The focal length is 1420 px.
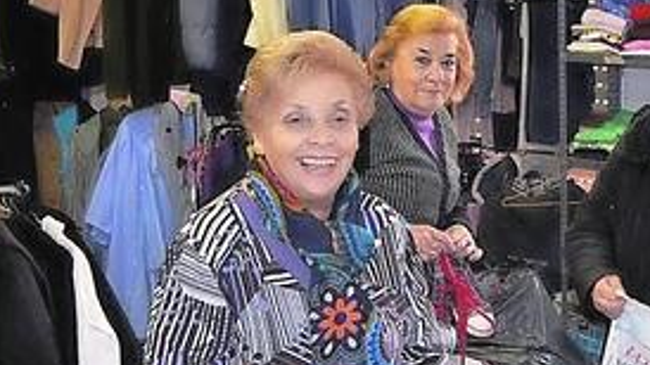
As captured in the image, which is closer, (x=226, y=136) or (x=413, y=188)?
(x=413, y=188)

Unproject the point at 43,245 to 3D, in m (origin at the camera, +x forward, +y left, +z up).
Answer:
(3.36, 0.66, -0.15)

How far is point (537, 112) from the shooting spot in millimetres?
5200

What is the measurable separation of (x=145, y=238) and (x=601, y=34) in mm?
1689

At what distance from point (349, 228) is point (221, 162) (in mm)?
2046

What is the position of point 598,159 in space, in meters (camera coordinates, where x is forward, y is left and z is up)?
(4.96, -0.96, 0.08)

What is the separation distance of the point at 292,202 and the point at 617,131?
9.94 ft

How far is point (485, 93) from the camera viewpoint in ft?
17.0

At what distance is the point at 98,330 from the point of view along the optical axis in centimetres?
324

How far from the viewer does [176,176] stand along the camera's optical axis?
465 cm

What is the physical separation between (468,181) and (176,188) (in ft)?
3.13

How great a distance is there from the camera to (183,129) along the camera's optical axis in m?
4.76

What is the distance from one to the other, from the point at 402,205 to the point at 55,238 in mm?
823

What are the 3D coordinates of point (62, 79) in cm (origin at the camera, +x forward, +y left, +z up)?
(549, 101, 40)

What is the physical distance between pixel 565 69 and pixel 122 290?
1729 mm

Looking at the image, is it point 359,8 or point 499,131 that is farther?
point 499,131

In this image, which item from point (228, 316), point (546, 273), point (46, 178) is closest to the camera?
point (228, 316)

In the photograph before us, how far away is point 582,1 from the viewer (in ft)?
16.9

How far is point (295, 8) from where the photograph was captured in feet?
14.0

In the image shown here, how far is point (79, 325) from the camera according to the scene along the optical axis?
3.26m

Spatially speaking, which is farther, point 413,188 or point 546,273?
point 546,273

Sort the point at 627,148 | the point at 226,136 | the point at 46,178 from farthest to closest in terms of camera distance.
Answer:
1. the point at 46,178
2. the point at 226,136
3. the point at 627,148

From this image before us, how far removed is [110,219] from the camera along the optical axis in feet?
15.0
